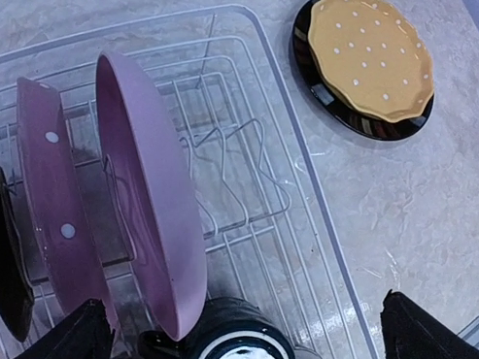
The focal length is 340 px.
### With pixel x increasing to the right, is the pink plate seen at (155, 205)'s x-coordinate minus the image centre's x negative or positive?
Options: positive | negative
negative

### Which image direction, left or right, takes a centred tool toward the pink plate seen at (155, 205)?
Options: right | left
left

